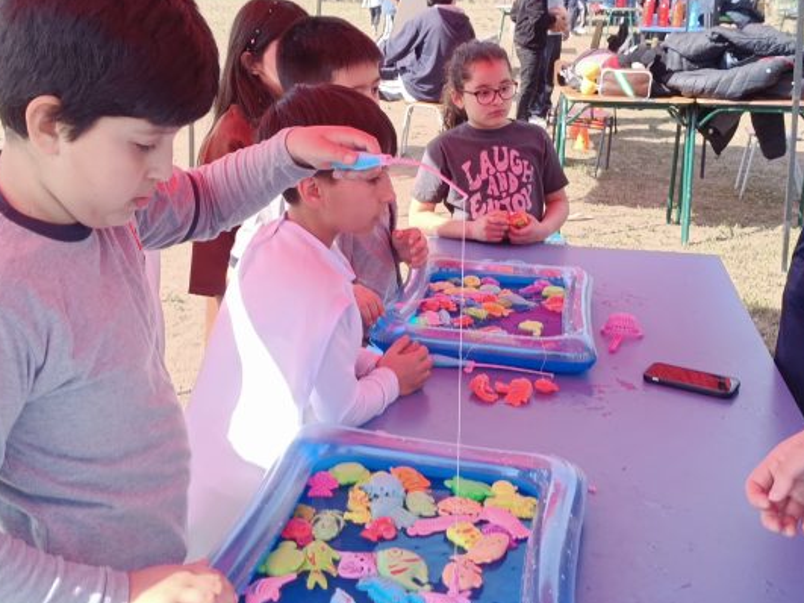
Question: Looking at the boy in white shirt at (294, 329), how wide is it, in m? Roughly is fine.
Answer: 0.3 metres

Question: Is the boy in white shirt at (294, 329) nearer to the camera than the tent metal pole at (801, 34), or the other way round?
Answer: the boy in white shirt

